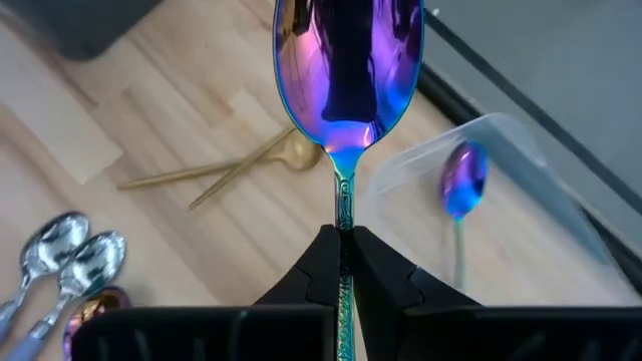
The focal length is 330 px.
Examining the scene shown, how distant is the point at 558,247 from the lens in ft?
1.042

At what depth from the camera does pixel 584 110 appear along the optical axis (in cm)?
145.6

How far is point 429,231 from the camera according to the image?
301mm

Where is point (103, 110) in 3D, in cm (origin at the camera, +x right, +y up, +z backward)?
(-18.9, 6.3, -28.4)

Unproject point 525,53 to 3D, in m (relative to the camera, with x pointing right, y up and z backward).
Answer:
(0.960, 0.599, -1.496)

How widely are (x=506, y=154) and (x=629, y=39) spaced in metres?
2.018

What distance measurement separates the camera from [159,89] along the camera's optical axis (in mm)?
298

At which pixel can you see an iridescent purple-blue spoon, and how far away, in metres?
[346,69], 0.095 metres

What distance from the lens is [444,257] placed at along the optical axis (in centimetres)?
29.6

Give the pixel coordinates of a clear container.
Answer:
(522, 171)

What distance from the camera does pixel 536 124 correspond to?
1.363 meters

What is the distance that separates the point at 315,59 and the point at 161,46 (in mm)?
280

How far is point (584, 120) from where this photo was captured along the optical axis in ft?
4.725

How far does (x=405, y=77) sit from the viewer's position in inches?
3.87

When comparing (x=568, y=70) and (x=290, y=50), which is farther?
(x=568, y=70)

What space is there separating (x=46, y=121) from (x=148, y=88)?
0.086 meters

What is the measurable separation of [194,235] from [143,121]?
0.368ft

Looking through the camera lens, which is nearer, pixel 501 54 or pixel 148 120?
pixel 148 120

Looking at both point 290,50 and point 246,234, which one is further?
point 246,234
